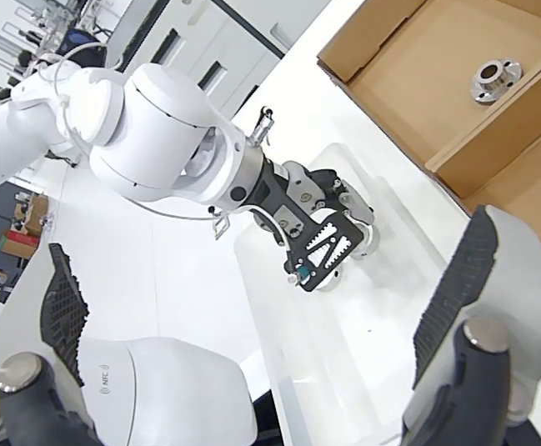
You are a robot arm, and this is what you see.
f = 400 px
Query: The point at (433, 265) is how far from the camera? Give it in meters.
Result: 0.422
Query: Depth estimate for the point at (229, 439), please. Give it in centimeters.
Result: 53.1
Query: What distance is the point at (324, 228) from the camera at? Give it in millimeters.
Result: 330
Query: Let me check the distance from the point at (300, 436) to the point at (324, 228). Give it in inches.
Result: 8.0
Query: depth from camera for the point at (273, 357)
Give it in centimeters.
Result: 42.4
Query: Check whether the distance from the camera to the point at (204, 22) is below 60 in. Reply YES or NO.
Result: YES
